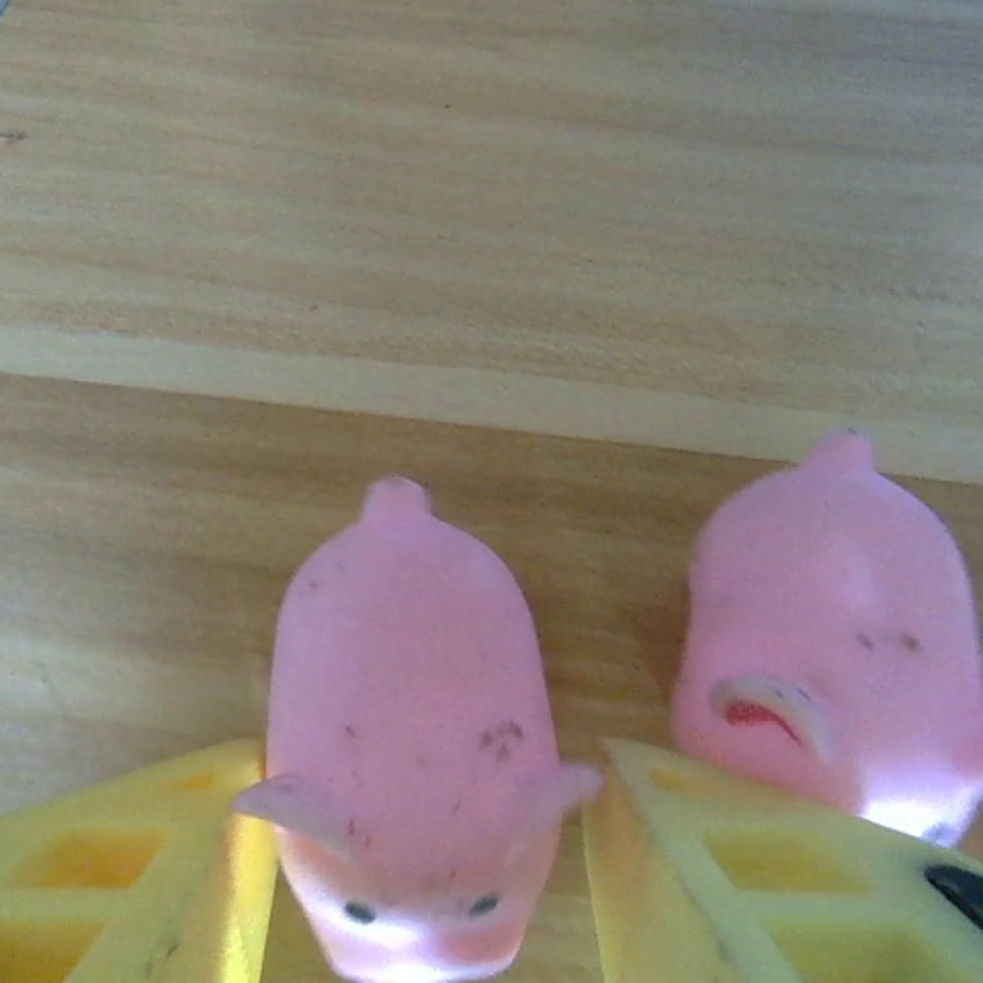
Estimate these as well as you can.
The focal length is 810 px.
Need the left-right offset of the pink pig at (416, 793) wrt the fingertips. In centimeters, please. Answer in a sentence.
Measured left/right from the fingertips, the pink pig at (416, 793) sits 0.2 centimeters left.
